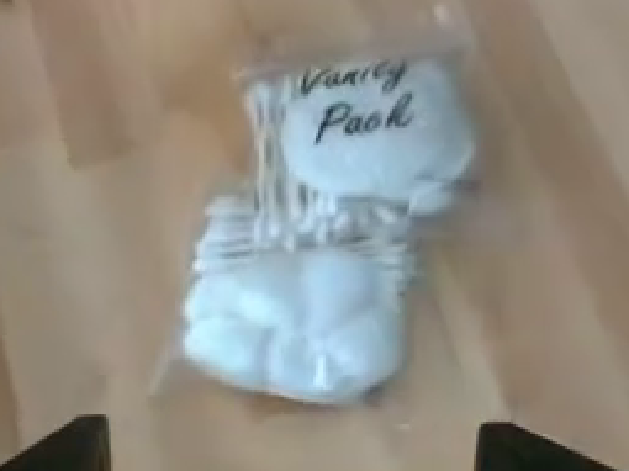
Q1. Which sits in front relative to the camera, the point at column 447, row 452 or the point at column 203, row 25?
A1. point at column 447, row 452

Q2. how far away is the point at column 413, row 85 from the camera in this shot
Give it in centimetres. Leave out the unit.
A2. 31.5

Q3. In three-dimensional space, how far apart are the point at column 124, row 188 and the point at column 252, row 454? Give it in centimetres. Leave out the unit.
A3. 12.1

